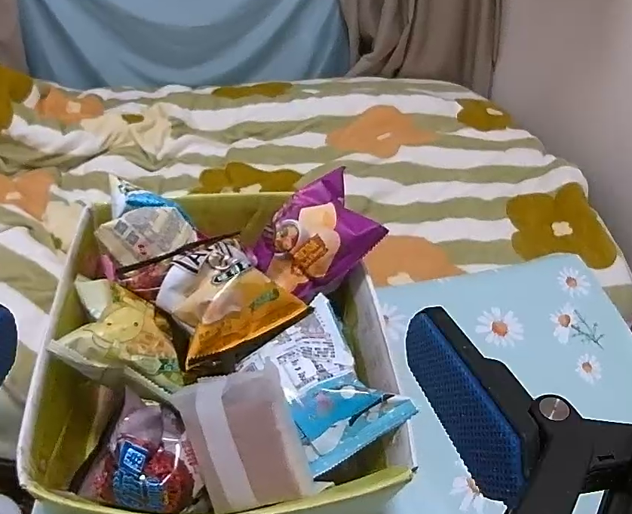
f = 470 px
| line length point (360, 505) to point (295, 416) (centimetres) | 7.6 |
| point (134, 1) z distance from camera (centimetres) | 129.7 |
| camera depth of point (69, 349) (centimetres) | 28.2 |
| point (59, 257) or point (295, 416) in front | point (295, 416) |
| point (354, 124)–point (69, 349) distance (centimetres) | 101.2 |
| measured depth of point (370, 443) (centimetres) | 31.4 |
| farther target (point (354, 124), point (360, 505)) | point (354, 124) |
